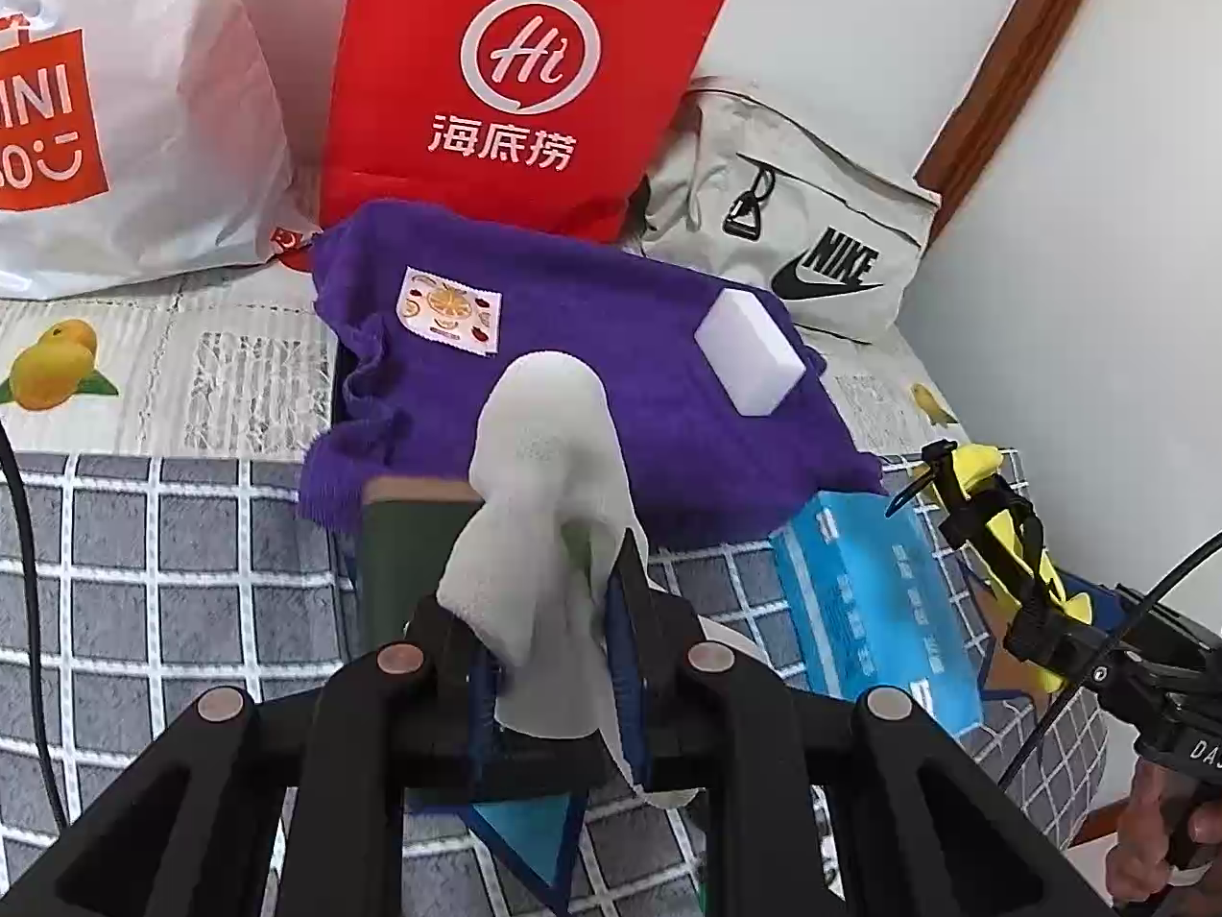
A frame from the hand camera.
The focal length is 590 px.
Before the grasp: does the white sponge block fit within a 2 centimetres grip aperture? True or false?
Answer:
false
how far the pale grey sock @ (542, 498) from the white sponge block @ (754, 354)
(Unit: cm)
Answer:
about 33.2 centimetres
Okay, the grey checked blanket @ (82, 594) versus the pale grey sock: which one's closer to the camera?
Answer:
the pale grey sock
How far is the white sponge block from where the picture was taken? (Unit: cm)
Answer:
about 39.2 centimetres
